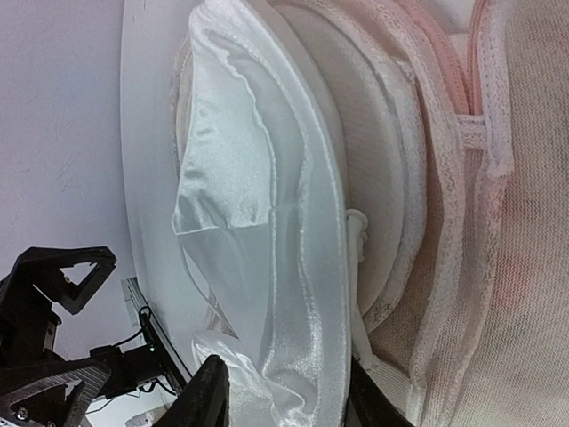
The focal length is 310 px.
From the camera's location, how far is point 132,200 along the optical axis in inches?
18.85

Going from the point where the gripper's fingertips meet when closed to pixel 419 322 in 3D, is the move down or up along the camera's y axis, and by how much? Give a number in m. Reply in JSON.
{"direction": "up", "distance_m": 0.018}

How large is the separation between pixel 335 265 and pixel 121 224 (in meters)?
0.563

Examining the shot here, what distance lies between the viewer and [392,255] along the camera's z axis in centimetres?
8.2

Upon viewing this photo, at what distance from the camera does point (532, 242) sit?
0.066 metres

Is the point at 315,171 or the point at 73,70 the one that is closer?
the point at 315,171

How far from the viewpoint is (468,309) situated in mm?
73

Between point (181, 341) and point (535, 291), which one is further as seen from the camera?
point (181, 341)

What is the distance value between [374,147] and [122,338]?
2.466ft

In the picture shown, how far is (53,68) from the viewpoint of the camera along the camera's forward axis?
368mm

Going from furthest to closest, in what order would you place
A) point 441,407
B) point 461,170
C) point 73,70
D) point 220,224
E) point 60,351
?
point 60,351
point 73,70
point 220,224
point 441,407
point 461,170

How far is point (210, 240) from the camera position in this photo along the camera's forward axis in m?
0.158

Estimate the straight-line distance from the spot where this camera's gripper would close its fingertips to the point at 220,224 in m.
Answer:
0.078

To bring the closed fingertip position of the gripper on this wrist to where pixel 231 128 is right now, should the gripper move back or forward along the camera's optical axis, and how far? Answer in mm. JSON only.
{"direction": "forward", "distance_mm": 23}

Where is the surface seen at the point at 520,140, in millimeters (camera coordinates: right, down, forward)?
(66, -20, 64)

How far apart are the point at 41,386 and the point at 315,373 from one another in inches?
5.26

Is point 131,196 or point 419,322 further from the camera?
point 131,196

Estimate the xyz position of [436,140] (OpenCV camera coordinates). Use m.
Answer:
(0.037, -0.017, 0.064)

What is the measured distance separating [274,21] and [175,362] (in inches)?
19.40

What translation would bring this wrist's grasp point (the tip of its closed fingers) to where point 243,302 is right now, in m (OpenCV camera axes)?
(-0.018, -0.009, 0.047)

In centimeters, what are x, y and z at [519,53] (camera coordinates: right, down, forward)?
(6.4, -4.3, 5.6)

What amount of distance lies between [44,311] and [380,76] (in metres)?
0.265

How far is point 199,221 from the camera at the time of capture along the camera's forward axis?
0.525 feet

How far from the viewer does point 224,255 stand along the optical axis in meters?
0.152

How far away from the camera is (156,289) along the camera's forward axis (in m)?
0.452

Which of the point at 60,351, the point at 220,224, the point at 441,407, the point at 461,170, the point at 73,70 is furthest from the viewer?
the point at 60,351
